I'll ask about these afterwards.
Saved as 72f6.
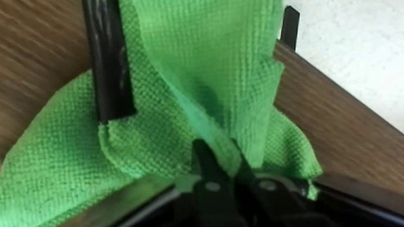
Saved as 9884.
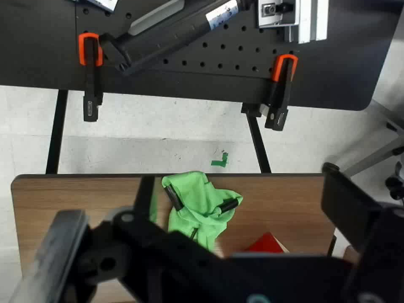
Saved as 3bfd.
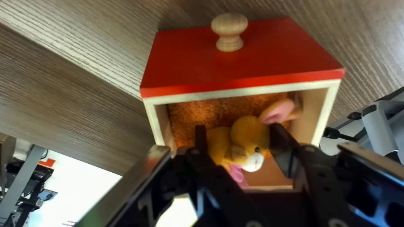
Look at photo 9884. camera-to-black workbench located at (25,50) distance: 41.7 centimeters
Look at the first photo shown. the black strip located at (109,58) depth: 17.4 centimeters
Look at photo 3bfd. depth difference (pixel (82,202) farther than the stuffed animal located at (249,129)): 197.2 centimeters
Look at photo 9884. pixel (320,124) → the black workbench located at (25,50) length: 128.0 centimeters
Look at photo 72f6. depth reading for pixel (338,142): 22.7 centimeters
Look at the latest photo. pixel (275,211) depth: 8.6 centimeters
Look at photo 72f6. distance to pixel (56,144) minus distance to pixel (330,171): -5.7 centimeters
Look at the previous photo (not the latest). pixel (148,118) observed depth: 126.5 centimeters
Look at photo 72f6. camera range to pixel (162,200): 11.7 centimeters
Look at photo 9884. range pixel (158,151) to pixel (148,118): 15.9 centimeters
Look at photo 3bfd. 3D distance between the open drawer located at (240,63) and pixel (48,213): 268.6 centimeters
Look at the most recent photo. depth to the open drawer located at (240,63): 14.4 centimeters
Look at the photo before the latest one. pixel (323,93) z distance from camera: 53.8 centimeters
